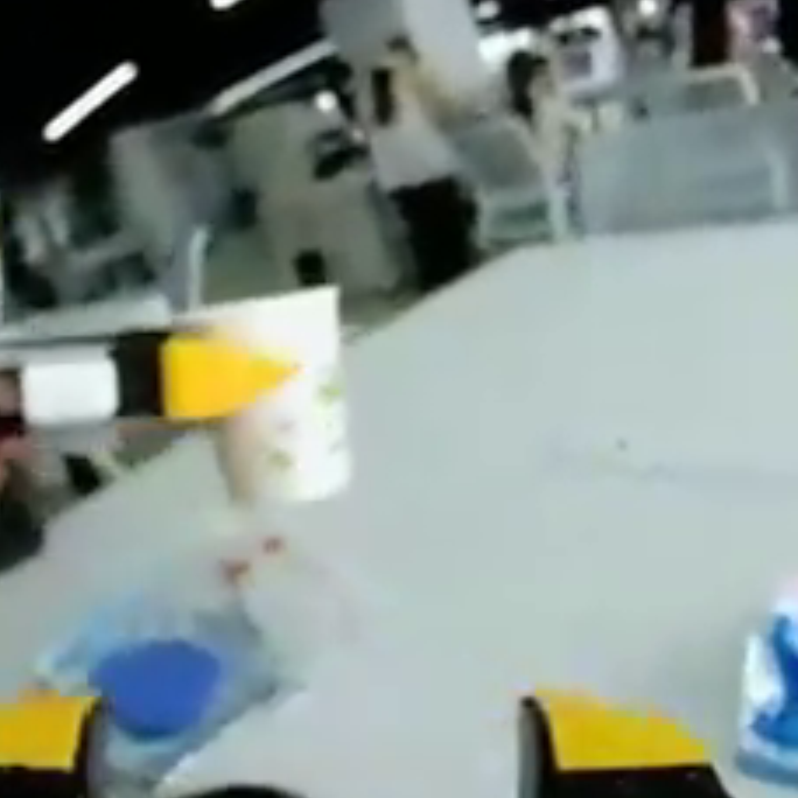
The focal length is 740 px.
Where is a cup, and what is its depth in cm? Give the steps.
Position in the image: (281, 449)
Opposite edges: (266, 299), (296, 503)
Apparent span = sqrt((296 - 266)**2 + (503 - 299)**2) = 206 px
Physical span ~ 8.2 cm
Distance from the camera = focal length * physical span / apparent span = 740 * 8.2 / 206 = 29.5 cm
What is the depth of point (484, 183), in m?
3.131
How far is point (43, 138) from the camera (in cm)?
450.7
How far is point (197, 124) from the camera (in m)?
4.669
